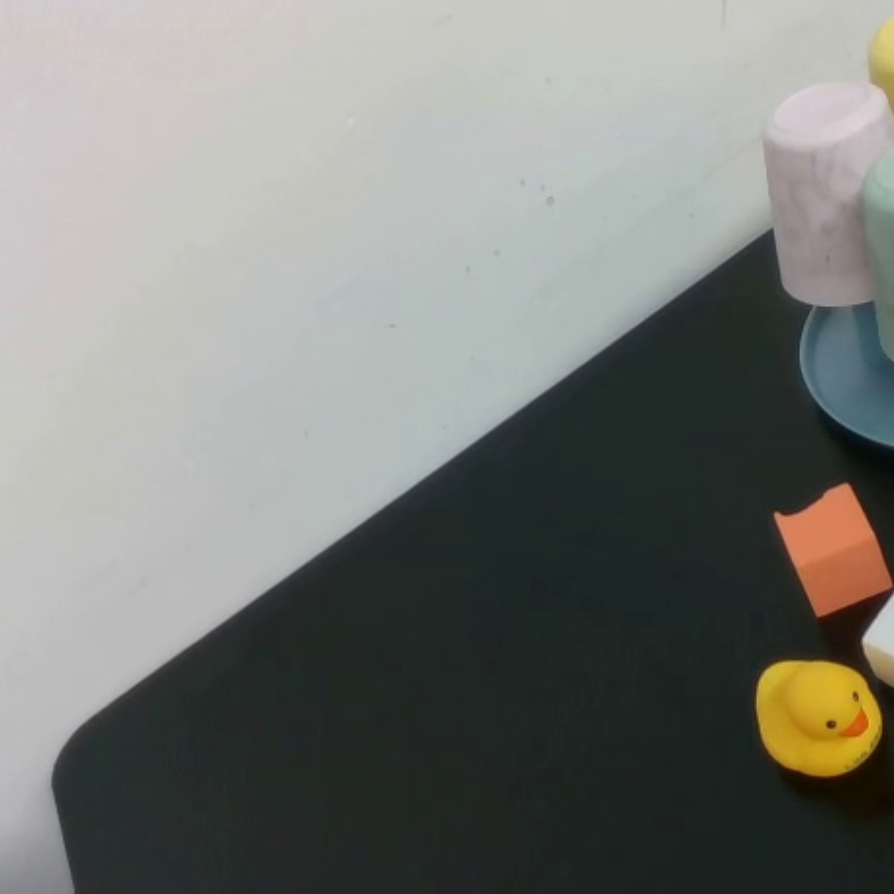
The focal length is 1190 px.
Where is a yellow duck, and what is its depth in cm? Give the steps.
Location: (822, 726)
Endpoints: (759, 719), (881, 719)
Span in pixels = 881 − 759 = 122 px
Physical span ≈ 4.5 cm
Distance = focal length × physical span ÷ span in pixels = 1190 × 4.5 ÷ 122 = 43.9 cm
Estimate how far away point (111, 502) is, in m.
0.605
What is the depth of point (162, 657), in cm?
65.9
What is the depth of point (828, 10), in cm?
69.8
